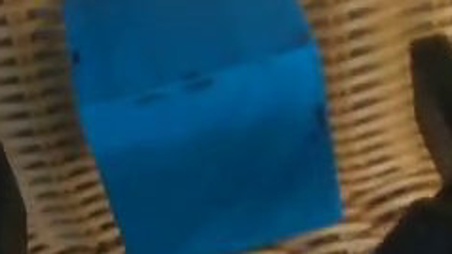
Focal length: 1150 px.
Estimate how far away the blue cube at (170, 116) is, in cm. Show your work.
Physical size ≈ 5.1 cm
Opposite edges: (86, 140), (322, 73)
Apparent size = √((322 - 86)² + (140 - 73)²) = 245 px
Distance = focal length × physical size / apparent size = 1150 × 5.1 / 245 = 23.9 cm
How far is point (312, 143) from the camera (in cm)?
24.8
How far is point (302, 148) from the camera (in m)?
0.249
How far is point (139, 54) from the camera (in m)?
0.251
